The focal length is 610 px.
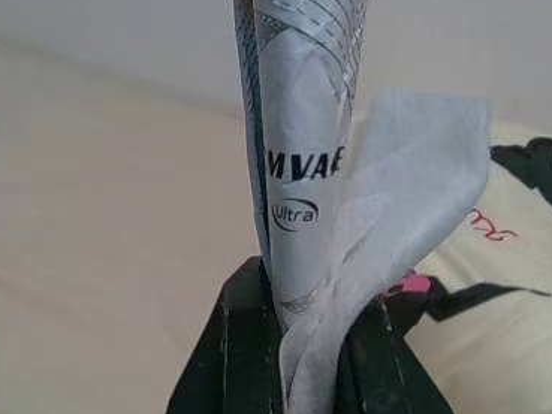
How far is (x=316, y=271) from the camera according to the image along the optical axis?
0.258ft

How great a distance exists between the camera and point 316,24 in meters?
0.068

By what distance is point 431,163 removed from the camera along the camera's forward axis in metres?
0.097

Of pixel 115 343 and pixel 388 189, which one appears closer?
pixel 388 189

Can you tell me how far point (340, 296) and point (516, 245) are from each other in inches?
24.22

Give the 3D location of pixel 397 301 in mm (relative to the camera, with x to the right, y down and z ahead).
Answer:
(94, 73, 484)

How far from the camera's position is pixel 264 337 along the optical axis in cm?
7.4

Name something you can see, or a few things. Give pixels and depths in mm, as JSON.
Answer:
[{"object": "crumpled wrapper", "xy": [295, 70], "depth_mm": 69}]

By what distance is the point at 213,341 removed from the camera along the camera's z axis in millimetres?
76

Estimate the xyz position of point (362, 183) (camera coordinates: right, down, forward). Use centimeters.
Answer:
(1.3, -0.4, 9.2)

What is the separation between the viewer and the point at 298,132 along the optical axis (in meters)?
0.071

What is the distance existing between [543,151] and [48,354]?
0.638 metres

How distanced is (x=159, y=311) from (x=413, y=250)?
431 mm

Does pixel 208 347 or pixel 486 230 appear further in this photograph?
pixel 486 230

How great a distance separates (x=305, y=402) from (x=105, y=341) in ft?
1.337

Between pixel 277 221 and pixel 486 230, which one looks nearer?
pixel 277 221

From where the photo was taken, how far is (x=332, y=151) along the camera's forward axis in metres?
0.075

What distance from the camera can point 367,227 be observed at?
0.087m
